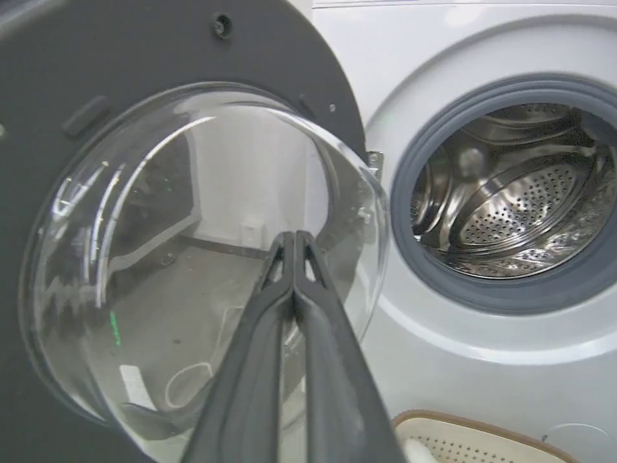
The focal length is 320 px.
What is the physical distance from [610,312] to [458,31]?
1.441 feet

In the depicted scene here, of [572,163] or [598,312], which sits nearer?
[598,312]

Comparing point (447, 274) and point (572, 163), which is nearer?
point (447, 274)

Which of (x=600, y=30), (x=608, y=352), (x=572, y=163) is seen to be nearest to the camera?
(x=600, y=30)

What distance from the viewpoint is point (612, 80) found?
34.1 centimetres

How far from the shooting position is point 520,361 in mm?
492

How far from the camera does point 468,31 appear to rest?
0.357 metres

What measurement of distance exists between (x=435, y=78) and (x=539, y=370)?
46.5 cm

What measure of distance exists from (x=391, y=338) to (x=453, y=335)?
0.332 ft

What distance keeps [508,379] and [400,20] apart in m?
0.556

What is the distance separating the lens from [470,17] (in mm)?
351

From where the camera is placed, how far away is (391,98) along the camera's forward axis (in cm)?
41.5

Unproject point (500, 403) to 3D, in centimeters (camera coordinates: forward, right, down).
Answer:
(52.9, 32.5, 29.1)

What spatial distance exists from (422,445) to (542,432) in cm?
24.0

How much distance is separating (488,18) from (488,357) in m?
0.482

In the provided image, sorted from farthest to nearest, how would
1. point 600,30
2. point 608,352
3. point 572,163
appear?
1. point 572,163
2. point 608,352
3. point 600,30

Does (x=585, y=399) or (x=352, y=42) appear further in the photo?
(x=585, y=399)

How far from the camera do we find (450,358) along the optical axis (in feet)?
1.720

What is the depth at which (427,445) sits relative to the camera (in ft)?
1.701

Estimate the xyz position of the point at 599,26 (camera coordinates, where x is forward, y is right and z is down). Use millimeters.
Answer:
(325, 323, -227)

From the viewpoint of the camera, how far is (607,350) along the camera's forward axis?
440 mm

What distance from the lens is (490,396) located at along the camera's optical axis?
531mm

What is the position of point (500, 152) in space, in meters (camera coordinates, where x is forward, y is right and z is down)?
(0.715, 0.439, -0.180)
